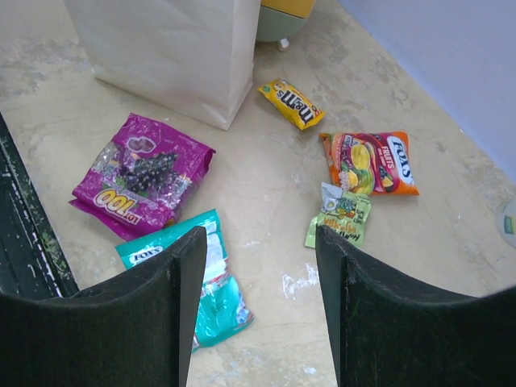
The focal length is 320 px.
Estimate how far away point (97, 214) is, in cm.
41.7
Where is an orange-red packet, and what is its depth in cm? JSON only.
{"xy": [368, 163], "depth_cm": 50.9}
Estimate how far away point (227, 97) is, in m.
0.48
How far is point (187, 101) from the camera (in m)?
0.52
